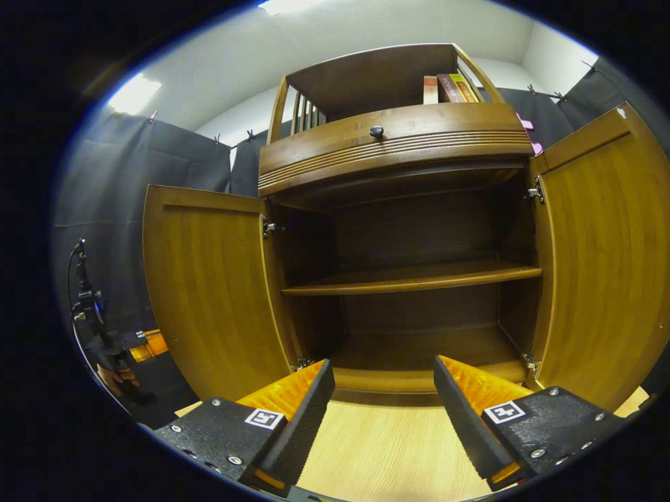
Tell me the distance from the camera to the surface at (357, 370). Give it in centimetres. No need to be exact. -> Approx. 57 centimeters
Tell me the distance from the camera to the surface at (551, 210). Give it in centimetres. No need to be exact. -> Approx. 23 centimeters
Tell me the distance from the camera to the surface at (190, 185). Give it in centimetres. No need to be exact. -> Approx. 114 centimeters
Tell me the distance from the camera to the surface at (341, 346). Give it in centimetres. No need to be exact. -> Approx. 77 centimeters
